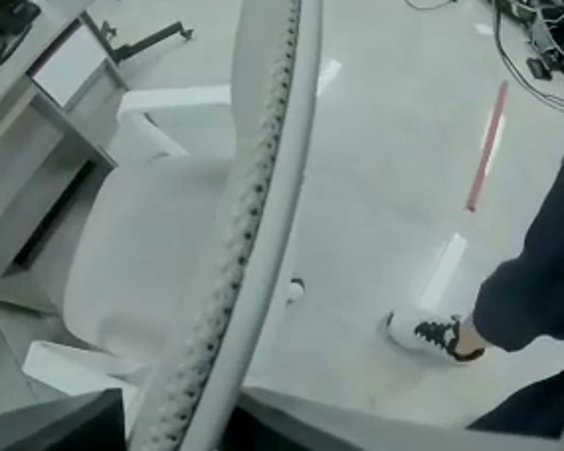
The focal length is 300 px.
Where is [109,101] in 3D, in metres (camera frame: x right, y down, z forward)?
(-0.511, -0.410, 0.799)

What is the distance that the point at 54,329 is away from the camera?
0.94m

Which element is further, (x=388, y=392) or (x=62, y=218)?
(x=62, y=218)

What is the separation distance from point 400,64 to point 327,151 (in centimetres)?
57.8

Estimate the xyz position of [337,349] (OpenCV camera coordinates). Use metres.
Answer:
(0.176, 0.354, 0.873)

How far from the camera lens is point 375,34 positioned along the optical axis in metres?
1.37

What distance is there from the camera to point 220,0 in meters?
1.63

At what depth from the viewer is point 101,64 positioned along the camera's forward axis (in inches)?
27.06

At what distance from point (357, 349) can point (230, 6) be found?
1853 millimetres

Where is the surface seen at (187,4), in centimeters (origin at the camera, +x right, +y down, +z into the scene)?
(-50.0, -146.2, 166.9)

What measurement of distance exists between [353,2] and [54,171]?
5.548 feet

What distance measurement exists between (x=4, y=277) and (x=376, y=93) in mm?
1647

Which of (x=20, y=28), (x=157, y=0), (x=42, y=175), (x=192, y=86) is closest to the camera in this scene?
(x=20, y=28)

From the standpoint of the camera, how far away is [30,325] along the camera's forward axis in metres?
0.82

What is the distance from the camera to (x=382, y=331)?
88.9 centimetres

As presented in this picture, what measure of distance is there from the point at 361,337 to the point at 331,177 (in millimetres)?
529

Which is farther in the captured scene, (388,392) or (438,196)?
(438,196)

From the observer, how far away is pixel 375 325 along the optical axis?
0.90m

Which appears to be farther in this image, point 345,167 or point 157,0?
point 157,0

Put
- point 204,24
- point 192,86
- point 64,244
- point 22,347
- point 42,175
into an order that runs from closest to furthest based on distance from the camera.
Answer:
point 22,347 → point 42,175 → point 64,244 → point 192,86 → point 204,24

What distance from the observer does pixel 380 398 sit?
81.6 centimetres

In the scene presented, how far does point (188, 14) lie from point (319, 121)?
1200 millimetres

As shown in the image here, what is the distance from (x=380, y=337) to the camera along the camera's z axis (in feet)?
2.90
